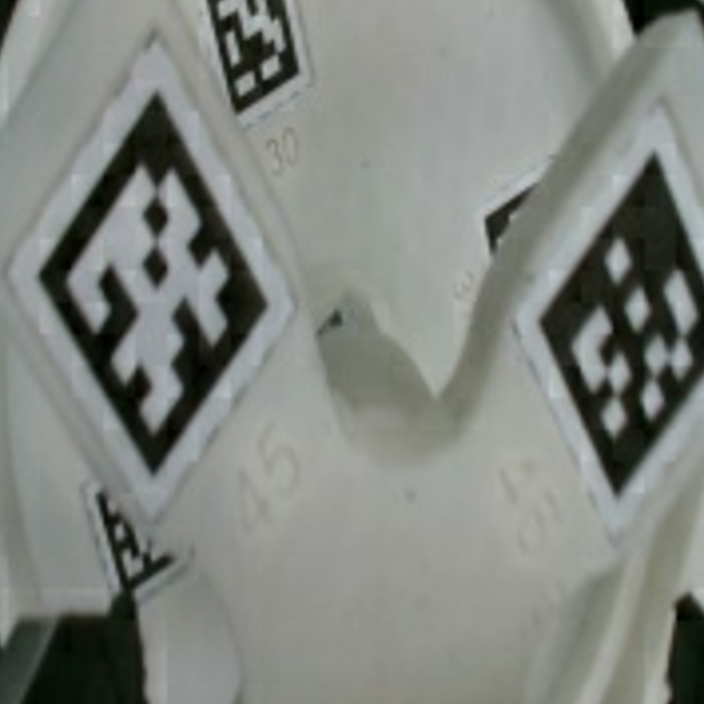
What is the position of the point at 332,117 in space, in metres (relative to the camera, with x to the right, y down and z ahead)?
(-0.006, -0.038, 0.180)

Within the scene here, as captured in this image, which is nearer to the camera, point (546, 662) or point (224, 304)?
point (224, 304)

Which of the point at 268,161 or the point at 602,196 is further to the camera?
the point at 268,161

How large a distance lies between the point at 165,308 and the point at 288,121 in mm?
106

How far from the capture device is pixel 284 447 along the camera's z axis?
0.082 metres

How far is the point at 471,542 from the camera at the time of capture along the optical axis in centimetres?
8.5

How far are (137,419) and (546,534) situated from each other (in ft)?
0.181

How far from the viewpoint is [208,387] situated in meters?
0.080

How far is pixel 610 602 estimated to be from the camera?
19.7 centimetres

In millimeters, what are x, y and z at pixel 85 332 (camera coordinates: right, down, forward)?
(-33, -1, 78)

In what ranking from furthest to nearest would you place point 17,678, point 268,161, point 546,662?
point 546,662 → point 268,161 → point 17,678

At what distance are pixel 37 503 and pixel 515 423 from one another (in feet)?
0.501

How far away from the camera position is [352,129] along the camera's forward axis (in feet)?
0.594

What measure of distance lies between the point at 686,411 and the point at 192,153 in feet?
0.225

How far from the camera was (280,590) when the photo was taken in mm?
84

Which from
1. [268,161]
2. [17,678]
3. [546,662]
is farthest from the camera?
[546,662]

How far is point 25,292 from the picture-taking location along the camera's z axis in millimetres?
77

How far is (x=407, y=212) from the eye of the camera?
0.607 ft

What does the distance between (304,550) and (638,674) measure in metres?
0.149

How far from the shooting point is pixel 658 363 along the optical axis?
85 mm

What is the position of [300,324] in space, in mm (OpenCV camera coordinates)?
(-7, -2, 80)

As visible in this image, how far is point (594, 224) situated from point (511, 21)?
108 mm

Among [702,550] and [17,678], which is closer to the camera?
[17,678]
